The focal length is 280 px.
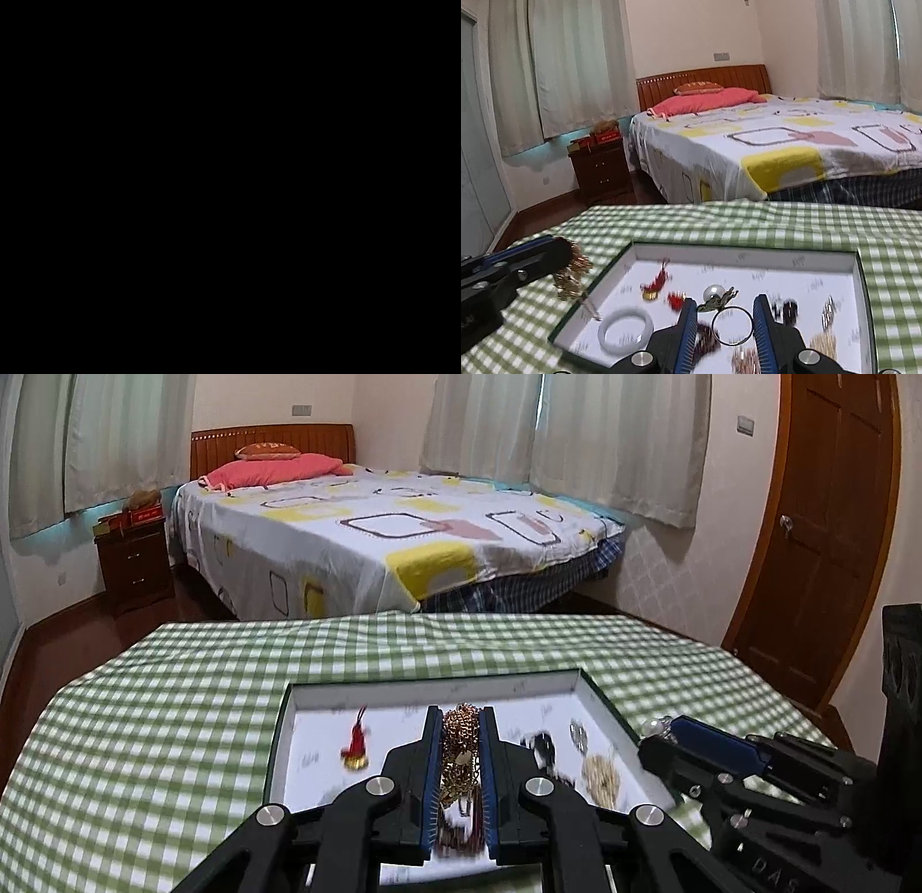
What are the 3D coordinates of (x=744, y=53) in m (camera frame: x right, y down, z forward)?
(0.517, -1.480, 2.713)

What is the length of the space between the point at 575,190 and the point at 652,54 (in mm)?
1491

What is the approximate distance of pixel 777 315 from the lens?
0.869 feet

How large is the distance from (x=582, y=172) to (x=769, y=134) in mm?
1731

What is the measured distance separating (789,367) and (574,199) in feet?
8.570

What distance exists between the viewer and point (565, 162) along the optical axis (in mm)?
2414

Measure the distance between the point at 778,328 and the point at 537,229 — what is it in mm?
2306

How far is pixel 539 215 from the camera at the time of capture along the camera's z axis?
2262 mm

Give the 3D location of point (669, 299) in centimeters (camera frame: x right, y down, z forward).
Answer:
(-2.9, 13.6, 31.5)

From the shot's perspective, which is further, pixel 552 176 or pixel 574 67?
pixel 552 176

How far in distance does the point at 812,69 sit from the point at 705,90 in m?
0.970

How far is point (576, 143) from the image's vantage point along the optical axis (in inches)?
82.86

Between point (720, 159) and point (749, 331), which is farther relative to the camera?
point (720, 159)

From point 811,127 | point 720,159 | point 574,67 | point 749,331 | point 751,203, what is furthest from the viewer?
point 574,67

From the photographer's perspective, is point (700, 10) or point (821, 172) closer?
point (821, 172)

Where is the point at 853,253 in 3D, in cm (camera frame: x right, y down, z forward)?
(20.0, 7.6, 29.2)

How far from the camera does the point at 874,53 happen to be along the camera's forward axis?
136.8cm

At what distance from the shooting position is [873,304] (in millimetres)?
243

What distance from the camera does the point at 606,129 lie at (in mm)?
2203

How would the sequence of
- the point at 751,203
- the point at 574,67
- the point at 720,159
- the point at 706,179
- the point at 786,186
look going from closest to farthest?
the point at 751,203 → the point at 786,186 → the point at 720,159 → the point at 706,179 → the point at 574,67

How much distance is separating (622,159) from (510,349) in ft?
6.705

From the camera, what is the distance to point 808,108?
1500mm

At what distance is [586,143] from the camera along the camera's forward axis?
7.045ft
